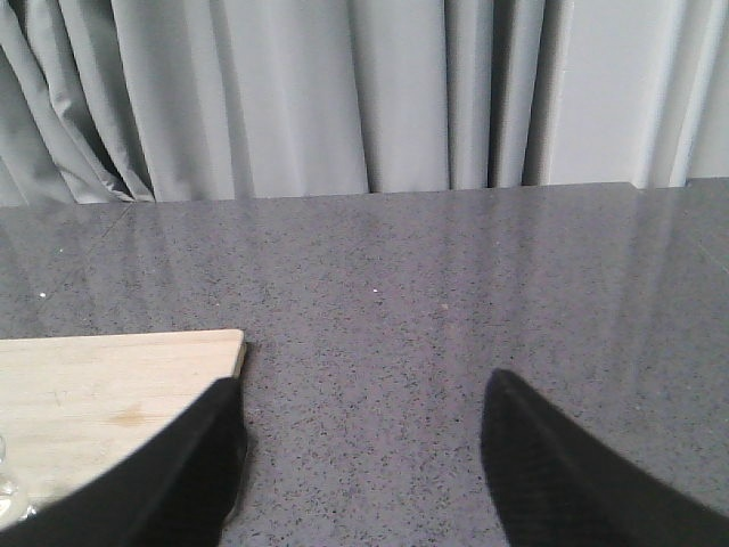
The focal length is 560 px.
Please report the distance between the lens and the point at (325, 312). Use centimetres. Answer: 52.3
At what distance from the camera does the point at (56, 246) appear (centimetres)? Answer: 66.5
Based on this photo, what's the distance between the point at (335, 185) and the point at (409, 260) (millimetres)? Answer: 211
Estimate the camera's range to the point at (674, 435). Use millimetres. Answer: 380
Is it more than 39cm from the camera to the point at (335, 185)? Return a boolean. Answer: true
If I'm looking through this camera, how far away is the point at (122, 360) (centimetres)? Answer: 44.8
